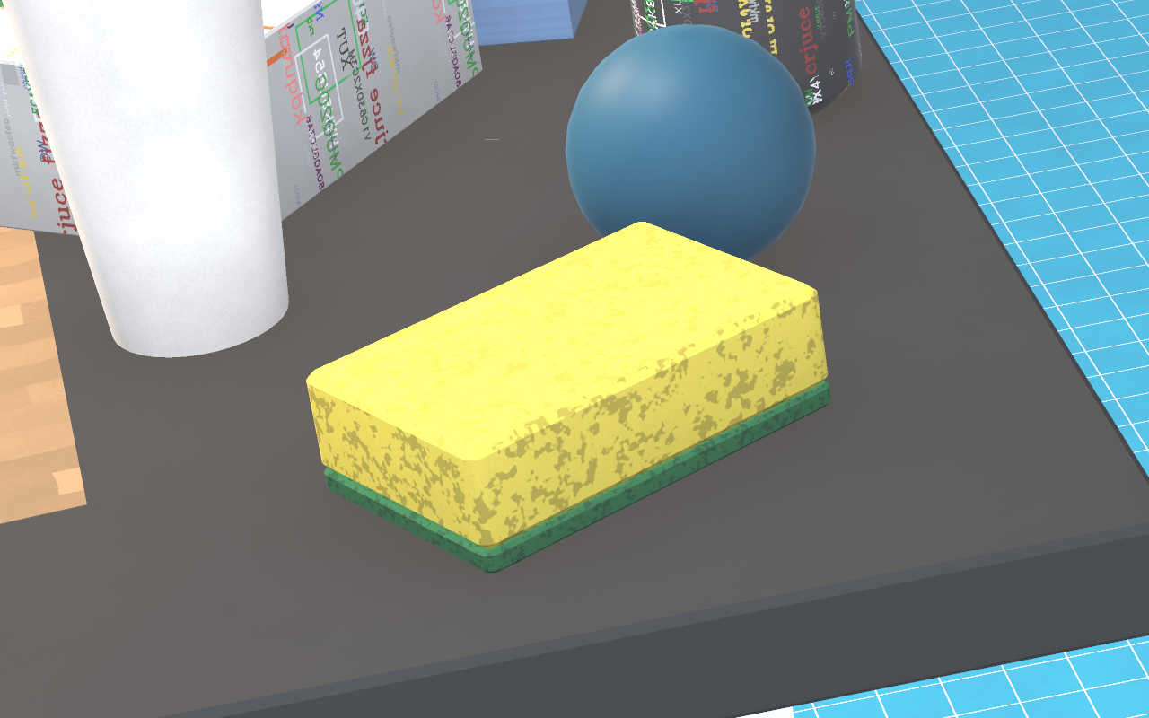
Q: What's the depth to the sponge at column 568, row 393?
A: Somewhere near 878 mm.
Q: What depth would a depth sensor at the camera report for pixel column 182, row 280?
A: The depth is 992 mm.
Q: Straight-line distance, pixel column 182, row 280 to the sponge at column 568, row 393?
A: The distance is about 156 mm.
Q: the camera and the ball at column 692, row 140 more than 2000 mm apart?
A: Nope
Q: Estimate how far from the lens pixel column 769, row 147 is.
A: That's 969 mm.
Q: Would you say pixel column 564, row 100 lies more than 600 mm from where the camera is?
A: Yep
Q: From the camera's point of view, how much farther is pixel column 383, row 107 than pixel column 536, row 451?
A: Pixel column 383, row 107 is farther by 245 mm.
